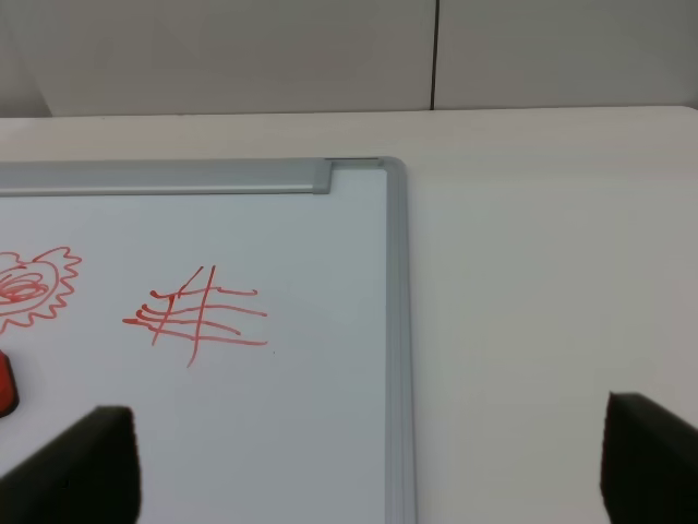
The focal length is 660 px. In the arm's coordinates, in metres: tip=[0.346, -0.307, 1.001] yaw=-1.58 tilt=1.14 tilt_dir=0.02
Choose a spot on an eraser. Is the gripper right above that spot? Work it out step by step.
Eraser: at (5, 386)
Going straight down, the gripper lands: below the picture
Error right in the picture ≈ -0.240 m
Error up in the picture ≈ 0.189 m
Picture right, in the arm's axes = (cos(yaw), sin(yaw)) = (cos(-1.58), sin(-1.58)) = (-0.009, -1.000)
Picture up, in the arm's axes = (-sin(yaw), cos(yaw)) = (1.000, -0.009)
Move = error right × picture right + error up × picture up = -0.240 × (-0.009, -1.000) + 0.189 × (1.000, -0.009) = (0.191, 0.238) m
New position = tip + move = (0.346, -0.307) + (0.191, 0.238) = (0.537, -0.069) m
Length of the move = √(0.191² + 0.238²) = 0.305 m
Lined up (within 0.02 m)? 0.305 ≥ 0.02, so no
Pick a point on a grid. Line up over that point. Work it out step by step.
Grid: at (197, 317)
Going straight down, the gripper lands: below the picture
Error right in the picture ≈ -0.123 m
Error up in the picture ≈ 0.251 m
Picture right, in the arm's axes = (cos(yaw), sin(yaw)) = (cos(-1.58), sin(-1.58)) = (-0.009, -1.000)
Picture up, in the arm's axes = (-sin(yaw), cos(yaw)) = (1.000, -0.009)
Move = error right × picture right + error up × picture up = -0.123 × (-0.009, -1.000) + 0.251 × (1.000, -0.009) = (0.252, 0.121) m
New position = tip + move = (0.346, -0.307) + (0.252, 0.121) = (0.598, -0.186) m
Length of the move = √(0.252² + 0.121²) = 0.280 m
Already lined up (within 0.02 m)? 0.280 ≥ 0.02, so no
